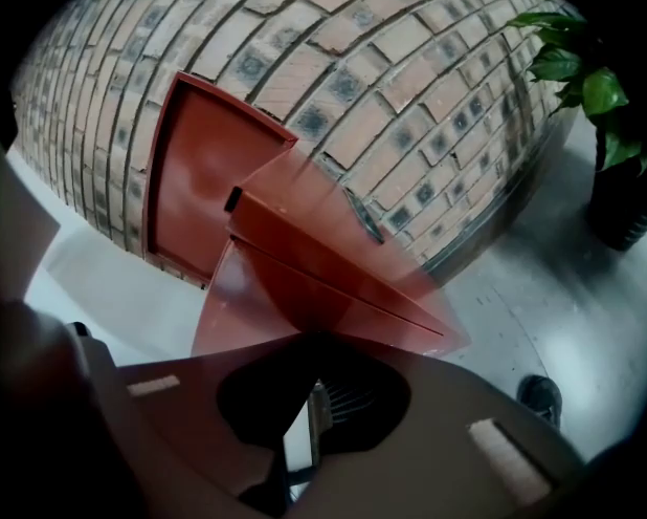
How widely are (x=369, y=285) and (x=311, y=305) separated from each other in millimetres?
28

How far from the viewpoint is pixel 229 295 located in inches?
3.17

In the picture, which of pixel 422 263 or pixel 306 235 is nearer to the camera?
pixel 306 235

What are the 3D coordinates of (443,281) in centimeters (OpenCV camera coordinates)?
(38.8, 7.3, 43.9)

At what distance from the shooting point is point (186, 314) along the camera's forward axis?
0.993ft

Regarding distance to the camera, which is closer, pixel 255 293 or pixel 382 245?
pixel 255 293

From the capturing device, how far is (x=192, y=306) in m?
0.323

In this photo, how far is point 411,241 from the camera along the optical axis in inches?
13.92

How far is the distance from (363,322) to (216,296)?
9.6cm

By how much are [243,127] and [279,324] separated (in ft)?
0.760

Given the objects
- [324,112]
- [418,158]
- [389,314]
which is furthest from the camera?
[418,158]

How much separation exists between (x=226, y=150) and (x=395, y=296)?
0.257 m

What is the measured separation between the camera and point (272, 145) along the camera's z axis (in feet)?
0.576

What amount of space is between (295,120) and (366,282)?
240 millimetres

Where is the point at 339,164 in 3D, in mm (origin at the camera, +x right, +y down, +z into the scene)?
(26, -151, 227)

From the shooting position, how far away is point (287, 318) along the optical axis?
0.093m

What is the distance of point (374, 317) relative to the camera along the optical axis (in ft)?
0.335

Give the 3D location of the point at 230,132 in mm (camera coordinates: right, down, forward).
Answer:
(-122, -166, 155)

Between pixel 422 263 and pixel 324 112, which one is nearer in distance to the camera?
pixel 324 112

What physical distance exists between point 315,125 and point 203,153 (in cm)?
16.6

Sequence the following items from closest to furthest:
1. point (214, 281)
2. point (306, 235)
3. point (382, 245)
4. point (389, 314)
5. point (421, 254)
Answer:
point (306, 235), point (214, 281), point (389, 314), point (382, 245), point (421, 254)

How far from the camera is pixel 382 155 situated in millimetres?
222

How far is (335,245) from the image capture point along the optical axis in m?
0.058
